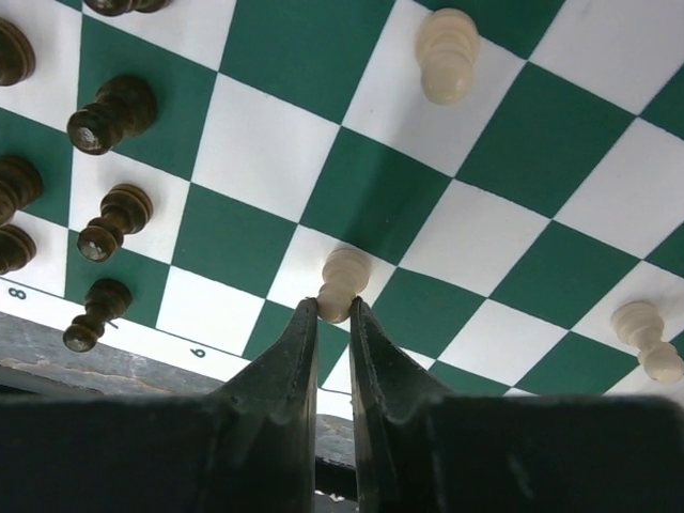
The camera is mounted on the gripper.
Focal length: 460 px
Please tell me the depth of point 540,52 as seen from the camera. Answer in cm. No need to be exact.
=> 12 cm
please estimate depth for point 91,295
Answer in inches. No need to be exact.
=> 7 in
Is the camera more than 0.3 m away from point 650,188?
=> no
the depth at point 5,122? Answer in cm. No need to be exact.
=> 14 cm
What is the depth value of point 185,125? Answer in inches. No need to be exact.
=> 5 in
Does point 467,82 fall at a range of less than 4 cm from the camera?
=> no
